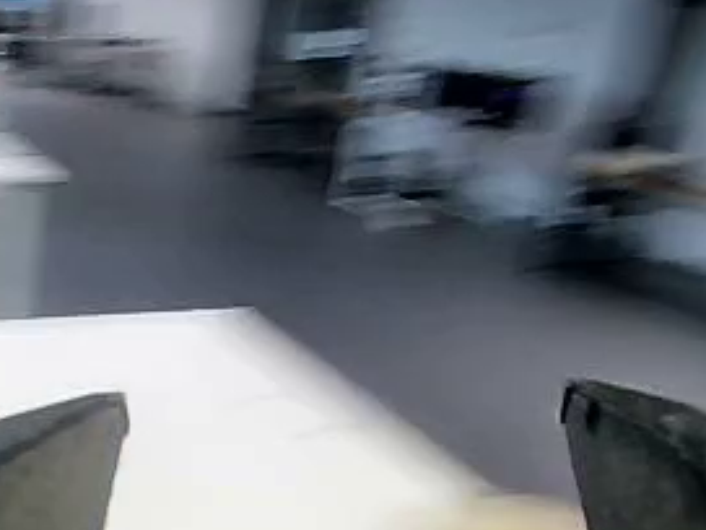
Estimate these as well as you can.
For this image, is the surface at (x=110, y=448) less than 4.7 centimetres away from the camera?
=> no
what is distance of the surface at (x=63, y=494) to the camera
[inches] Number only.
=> 3.3
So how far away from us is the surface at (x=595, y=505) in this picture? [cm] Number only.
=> 9.2
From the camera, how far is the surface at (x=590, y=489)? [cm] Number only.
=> 9.4
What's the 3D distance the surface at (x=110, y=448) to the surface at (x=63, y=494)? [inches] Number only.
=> 0.6
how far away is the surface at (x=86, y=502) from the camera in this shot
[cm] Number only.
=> 9.0
